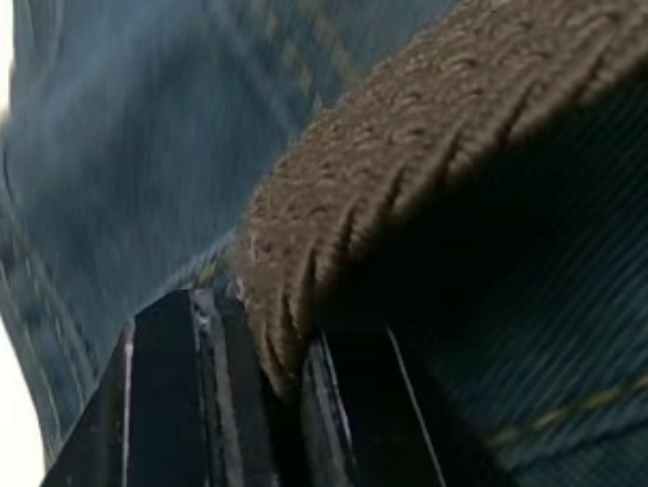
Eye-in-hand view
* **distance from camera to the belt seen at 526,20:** 7.8 cm.
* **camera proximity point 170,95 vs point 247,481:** Point 247,481.
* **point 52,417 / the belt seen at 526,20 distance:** 10.4 cm.
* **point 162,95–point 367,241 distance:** 7.0 cm.
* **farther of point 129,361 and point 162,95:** Point 162,95.
